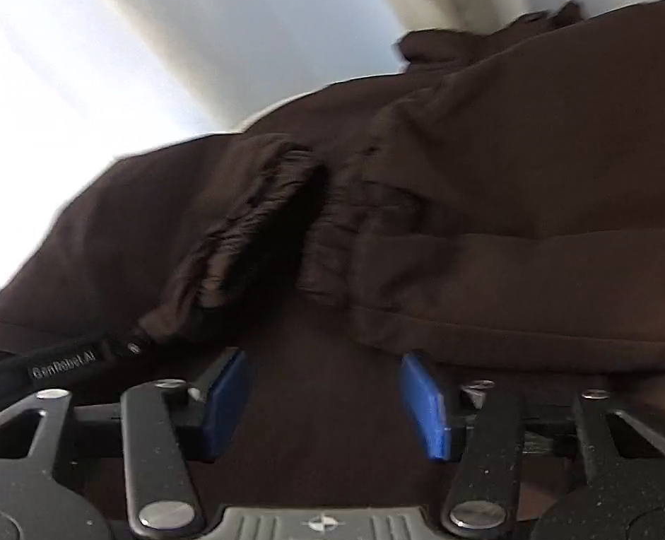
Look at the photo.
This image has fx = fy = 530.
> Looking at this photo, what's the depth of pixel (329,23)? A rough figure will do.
Roughly 40 centimetres.
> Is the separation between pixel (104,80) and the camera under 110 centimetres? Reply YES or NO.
YES
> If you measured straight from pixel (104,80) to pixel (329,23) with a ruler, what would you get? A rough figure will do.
approx 27 centimetres
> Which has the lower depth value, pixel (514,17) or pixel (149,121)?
Pixel (514,17) is nearer the lens.
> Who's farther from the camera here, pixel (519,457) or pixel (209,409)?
The farther one is pixel (209,409).
